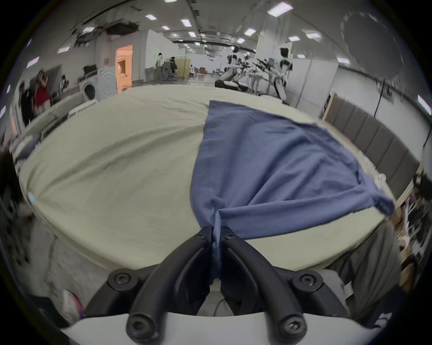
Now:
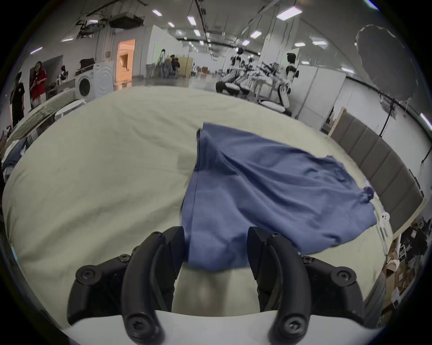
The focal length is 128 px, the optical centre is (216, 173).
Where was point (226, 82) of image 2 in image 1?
[224, 80]
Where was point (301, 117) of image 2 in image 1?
[298, 108]
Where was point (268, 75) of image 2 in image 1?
[263, 70]
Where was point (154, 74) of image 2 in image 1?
[153, 77]
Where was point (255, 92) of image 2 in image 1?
[253, 88]
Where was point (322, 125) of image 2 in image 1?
[320, 113]
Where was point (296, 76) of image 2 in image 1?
[290, 69]
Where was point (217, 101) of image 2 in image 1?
[219, 92]
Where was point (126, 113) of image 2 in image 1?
[148, 99]
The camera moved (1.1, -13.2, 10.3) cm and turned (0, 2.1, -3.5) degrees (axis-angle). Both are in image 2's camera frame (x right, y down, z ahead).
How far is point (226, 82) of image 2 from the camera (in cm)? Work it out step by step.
Match in image 1: (224, 80)
Lens distortion: too large to triangulate
Estimated depth ≈ 310.3 cm
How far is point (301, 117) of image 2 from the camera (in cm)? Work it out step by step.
Match in image 1: (298, 108)
Lens distortion: too large to triangulate
Estimated depth ≈ 271.4 cm
